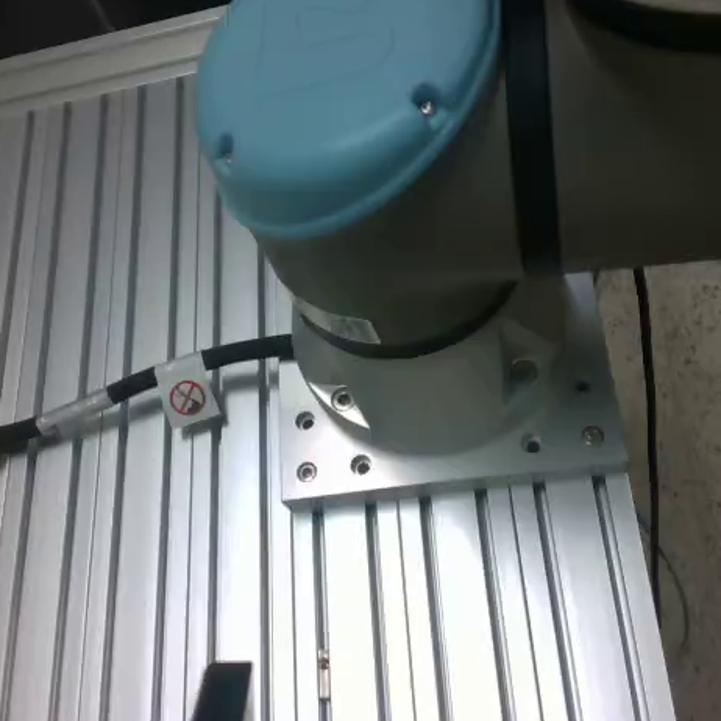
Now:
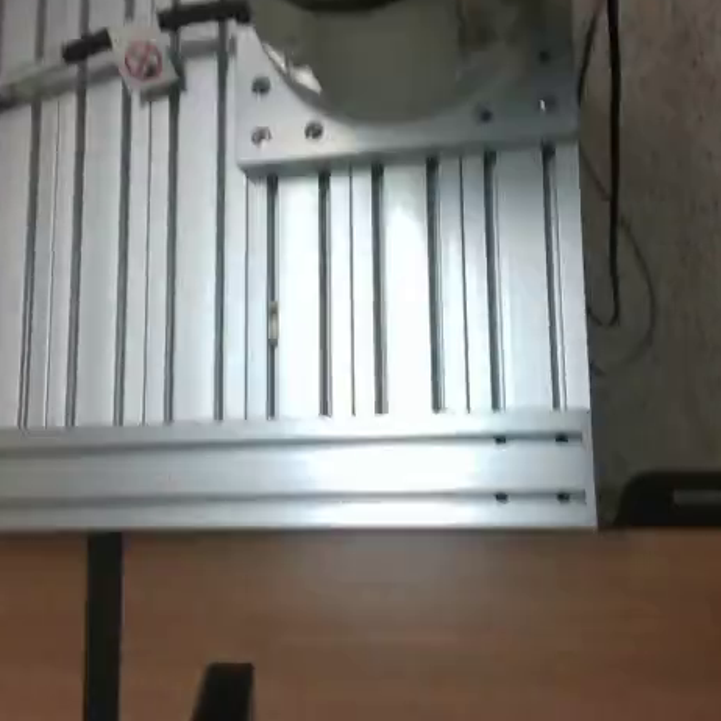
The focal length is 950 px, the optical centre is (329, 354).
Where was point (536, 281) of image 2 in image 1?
[604, 617]
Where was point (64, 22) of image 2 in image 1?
[107, 362]
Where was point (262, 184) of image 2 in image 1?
[308, 519]
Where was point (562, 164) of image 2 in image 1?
[614, 492]
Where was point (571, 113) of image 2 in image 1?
[620, 444]
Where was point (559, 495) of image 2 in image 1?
out of view
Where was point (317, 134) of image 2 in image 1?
[364, 469]
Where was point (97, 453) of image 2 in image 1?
out of view
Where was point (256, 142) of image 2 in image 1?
[302, 478]
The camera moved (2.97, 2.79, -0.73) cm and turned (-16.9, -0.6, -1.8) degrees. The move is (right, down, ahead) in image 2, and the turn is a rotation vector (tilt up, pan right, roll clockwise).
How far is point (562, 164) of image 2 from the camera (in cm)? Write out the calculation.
Same point in image 1: (614, 492)
Lens distortion: small
With the camera's turn undone = (614, 492) rotated by (16.9, 0.6, 1.8) degrees = (625, 219)
Shift in x = 625 - 562 = 63 px
Pixels from centre = 625 - 329 = 296 px
Depth = (focal length · move right - pixels from centre · move ahead) / shift = (950 · 2.97 - 296 · (-0.73)) / 63 = (2821.5 - (-216.08)) / 63 = 3037.58 / 63 = 48.2 cm
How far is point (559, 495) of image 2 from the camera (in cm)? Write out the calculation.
Same point in image 1: out of view, so can't triangulate
Depth by eye ≈ 46.6 cm
